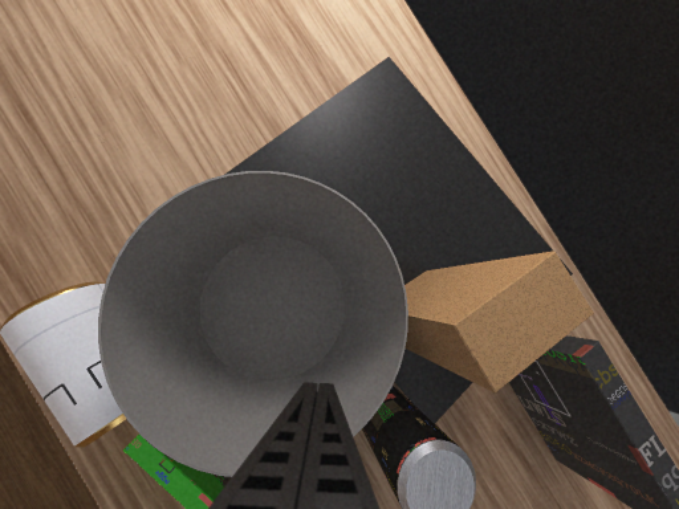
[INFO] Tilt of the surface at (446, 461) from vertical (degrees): 90
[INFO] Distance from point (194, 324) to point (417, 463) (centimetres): 22
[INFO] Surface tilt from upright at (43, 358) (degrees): 80
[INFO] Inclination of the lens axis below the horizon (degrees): 79
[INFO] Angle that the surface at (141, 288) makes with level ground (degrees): 81
